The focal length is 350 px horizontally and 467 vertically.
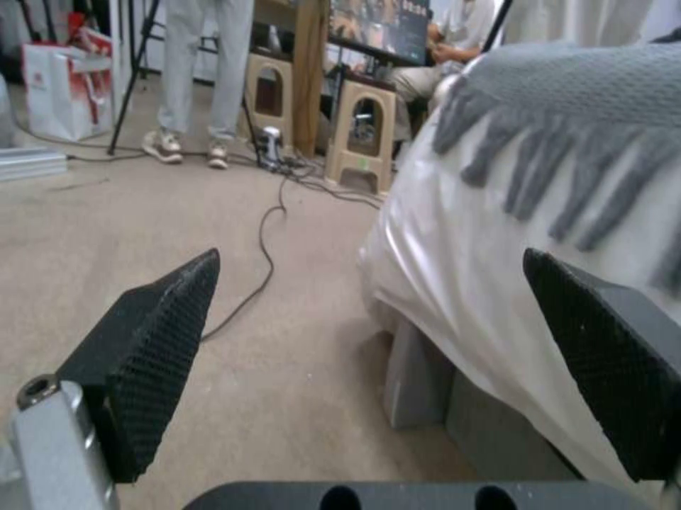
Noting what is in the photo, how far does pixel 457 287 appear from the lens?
18.30 inches

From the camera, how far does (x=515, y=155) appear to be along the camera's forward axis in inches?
15.81

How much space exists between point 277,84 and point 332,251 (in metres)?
1.269

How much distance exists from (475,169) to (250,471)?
468 mm

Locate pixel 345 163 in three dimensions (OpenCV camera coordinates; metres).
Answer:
(0.017, -0.356, 1.781)

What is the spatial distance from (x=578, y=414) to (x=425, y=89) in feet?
6.727

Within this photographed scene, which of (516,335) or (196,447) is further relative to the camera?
(196,447)

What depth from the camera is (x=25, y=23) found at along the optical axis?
1903 millimetres

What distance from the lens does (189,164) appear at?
5.123 ft

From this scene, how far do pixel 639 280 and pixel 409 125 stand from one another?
86.16 inches

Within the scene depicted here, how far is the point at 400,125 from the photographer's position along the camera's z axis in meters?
2.260

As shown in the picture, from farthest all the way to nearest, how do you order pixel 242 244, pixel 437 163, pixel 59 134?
pixel 59 134 > pixel 242 244 > pixel 437 163

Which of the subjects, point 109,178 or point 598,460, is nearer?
point 598,460

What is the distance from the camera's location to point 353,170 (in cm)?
203.9

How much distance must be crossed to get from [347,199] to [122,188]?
0.906 m

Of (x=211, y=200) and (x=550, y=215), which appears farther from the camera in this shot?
(x=211, y=200)

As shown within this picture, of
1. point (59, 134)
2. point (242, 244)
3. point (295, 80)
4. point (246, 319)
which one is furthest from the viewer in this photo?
point (295, 80)

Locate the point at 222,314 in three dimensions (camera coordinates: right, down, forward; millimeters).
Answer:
(-282, 104, 817)

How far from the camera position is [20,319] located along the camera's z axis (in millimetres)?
678

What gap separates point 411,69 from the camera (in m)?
2.162

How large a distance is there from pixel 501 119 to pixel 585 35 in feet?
1.659

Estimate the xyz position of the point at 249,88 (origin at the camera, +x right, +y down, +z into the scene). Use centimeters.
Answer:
(-54.3, -73.6, 202.5)

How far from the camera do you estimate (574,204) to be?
33.3cm
